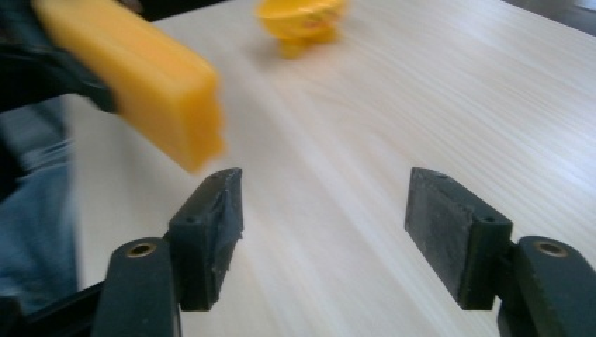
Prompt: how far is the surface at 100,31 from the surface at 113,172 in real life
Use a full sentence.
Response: The actual distance between the surface at 113,172 and the surface at 100,31 is close to 14.3 centimetres.

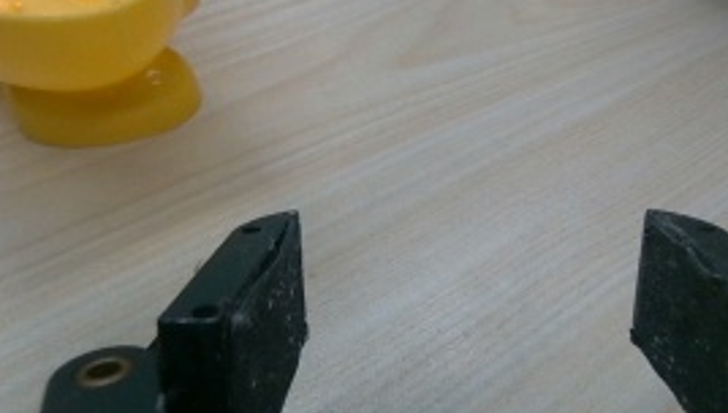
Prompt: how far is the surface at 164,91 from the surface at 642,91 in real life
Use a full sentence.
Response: The actual distance between the surface at 642,91 and the surface at 164,91 is close to 16.8 centimetres.

